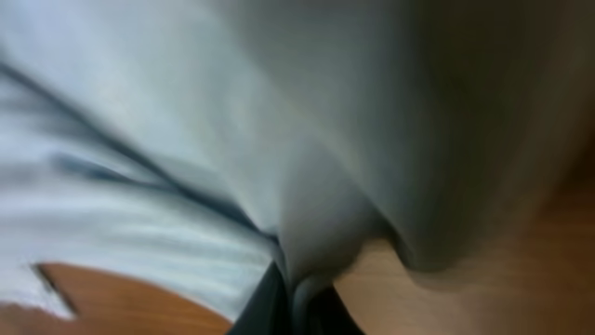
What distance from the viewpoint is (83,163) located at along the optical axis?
0.476 ft

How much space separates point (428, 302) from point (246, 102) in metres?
0.085

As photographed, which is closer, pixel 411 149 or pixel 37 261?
pixel 411 149

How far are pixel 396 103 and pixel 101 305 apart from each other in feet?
0.811

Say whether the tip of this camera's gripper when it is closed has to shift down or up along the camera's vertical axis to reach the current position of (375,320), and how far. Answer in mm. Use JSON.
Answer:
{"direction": "down", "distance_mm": 22}

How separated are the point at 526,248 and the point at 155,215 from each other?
0.134m

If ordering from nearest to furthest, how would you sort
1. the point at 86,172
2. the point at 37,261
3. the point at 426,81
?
1. the point at 426,81
2. the point at 86,172
3. the point at 37,261

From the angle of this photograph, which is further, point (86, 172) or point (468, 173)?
point (86, 172)

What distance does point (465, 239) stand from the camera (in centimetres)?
8.1

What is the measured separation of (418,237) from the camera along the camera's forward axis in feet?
0.282

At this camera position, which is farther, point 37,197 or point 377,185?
point 37,197

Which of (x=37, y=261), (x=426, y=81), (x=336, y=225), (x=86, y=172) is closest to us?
(x=426, y=81)

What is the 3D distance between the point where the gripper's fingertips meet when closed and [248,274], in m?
0.037

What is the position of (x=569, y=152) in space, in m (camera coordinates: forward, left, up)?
(0.062, -0.057, 0.003)

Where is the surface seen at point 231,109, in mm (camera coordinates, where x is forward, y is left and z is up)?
(96, 20, 18)

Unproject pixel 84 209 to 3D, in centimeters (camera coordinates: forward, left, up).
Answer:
(16.2, 11.4, -2.4)

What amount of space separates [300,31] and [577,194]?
7.2cm

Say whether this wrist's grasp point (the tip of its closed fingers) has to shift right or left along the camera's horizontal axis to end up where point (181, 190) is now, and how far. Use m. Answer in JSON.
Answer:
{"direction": "left", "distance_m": 0.047}

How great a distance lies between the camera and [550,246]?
2.87 inches

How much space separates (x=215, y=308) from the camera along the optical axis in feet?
0.496

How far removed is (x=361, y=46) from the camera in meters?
0.068

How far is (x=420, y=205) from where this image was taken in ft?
0.267

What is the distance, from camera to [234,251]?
122 millimetres

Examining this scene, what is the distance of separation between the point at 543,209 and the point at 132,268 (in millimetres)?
184

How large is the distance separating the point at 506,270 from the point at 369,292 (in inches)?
1.66

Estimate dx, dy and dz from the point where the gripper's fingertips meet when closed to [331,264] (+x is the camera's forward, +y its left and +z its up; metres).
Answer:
(0.010, -0.013, 0.001)

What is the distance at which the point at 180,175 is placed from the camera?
0.398 ft
